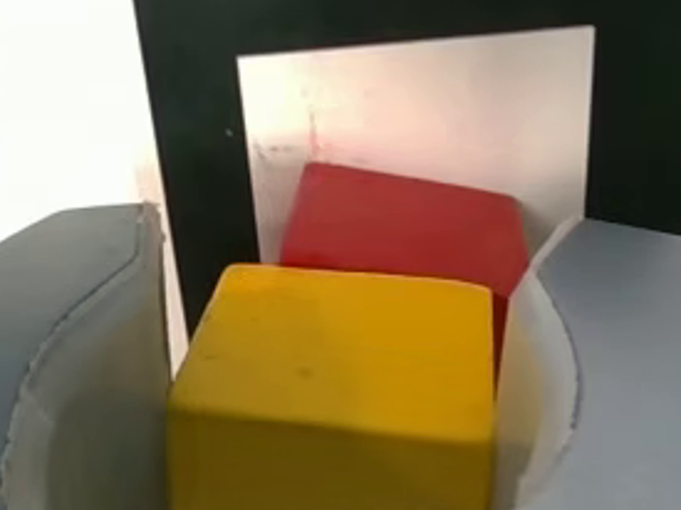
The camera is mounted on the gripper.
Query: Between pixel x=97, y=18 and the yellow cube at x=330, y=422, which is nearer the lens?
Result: The yellow cube at x=330, y=422
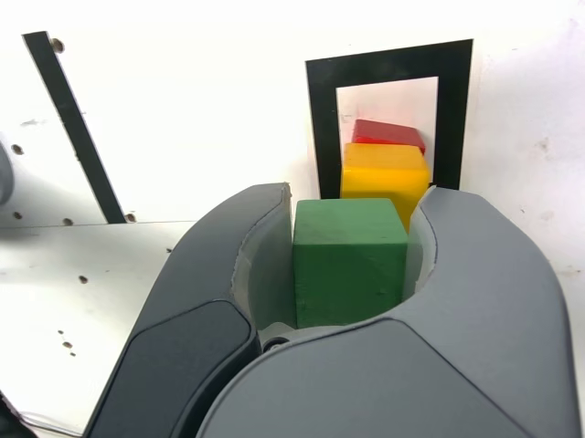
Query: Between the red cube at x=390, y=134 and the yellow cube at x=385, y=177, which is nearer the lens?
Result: The yellow cube
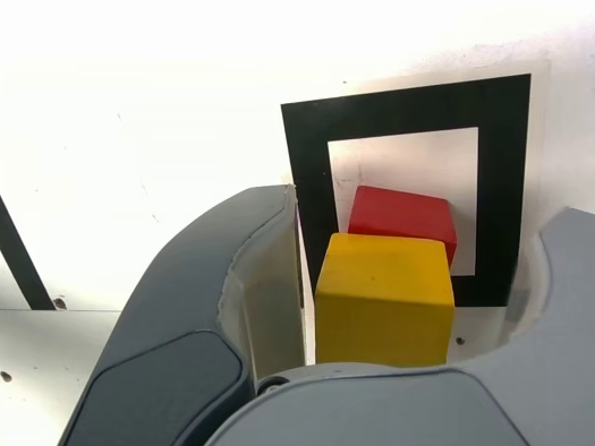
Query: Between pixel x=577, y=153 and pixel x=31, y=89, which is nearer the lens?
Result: Pixel x=577, y=153
